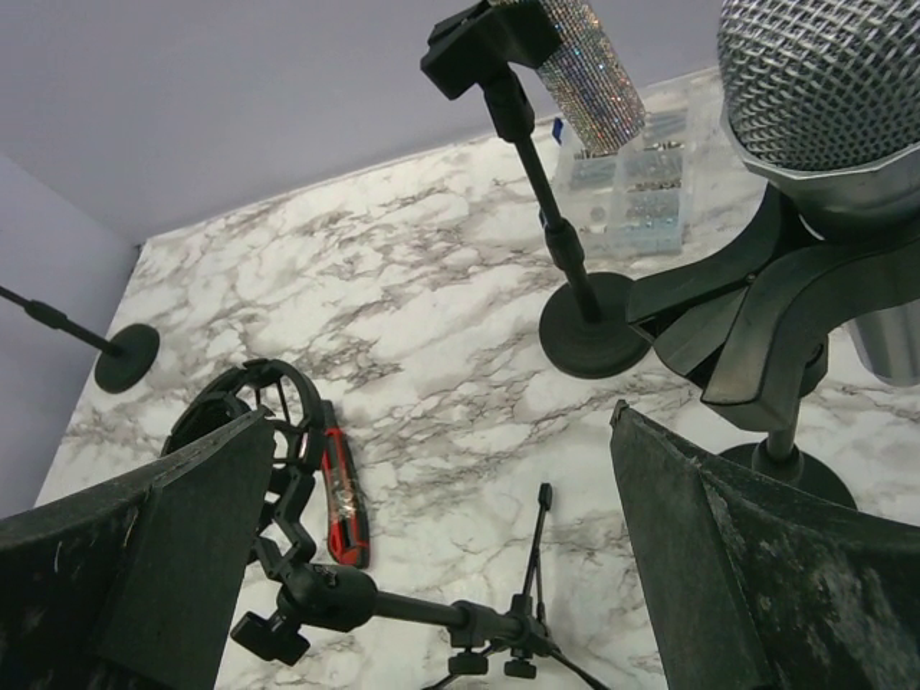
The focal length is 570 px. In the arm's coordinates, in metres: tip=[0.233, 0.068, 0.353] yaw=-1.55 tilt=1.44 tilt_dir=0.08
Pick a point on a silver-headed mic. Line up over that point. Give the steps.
Silver-headed mic: at (820, 72)
Spot straight below the gripper: (639, 599)
Gap right in the picture ~ 0.097 m
Gap up in the picture ~ 0.034 m
Picture right, in the arm's axes = (cos(yaw), sin(yaw)) = (cos(-1.55), sin(-1.55)) = (0.021, -1.000)
Picture up, in the arm's axes = (-sin(yaw), cos(yaw)) = (1.000, 0.021)
Move = gap right * picture right + gap up * picture up = 0.097 * (0.021, -1.000) + 0.034 * (1.000, 0.021) = (0.036, -0.096) m
Goal = tip + move = (0.233, 0.068) + (0.036, -0.096) = (0.269, -0.028) m
Length of the move = sqrt(0.036**2 + (-0.096)**2) = 0.103 m
Lined up before moving (within 0.02 m)? 0.103 >= 0.02, so no
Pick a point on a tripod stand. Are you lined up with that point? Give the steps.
Tripod stand: at (334, 597)
Spot straight below the gripper: (639, 599)
Gap right in the picture ~ -0.069 m
Gap up in the picture ~ -0.031 m
Picture right, in the arm's axes = (cos(yaw), sin(yaw)) = (cos(-1.55), sin(-1.55)) = (0.021, -1.000)
Picture up, in the arm's axes = (-sin(yaw), cos(yaw)) = (1.000, 0.021)
Move = gap right * picture right + gap up * picture up = -0.069 * (0.021, -1.000) + (-0.031) * (1.000, 0.021) = (-0.032, 0.068) m
Goal = tip + move = (0.233, 0.068) + (-0.032, 0.068) = (0.201, 0.136) m
Length of the move = sqrt((-0.032)**2 + 0.068**2) = 0.075 m
Lined up (within 0.02 m)? 0.075 >= 0.02, so no
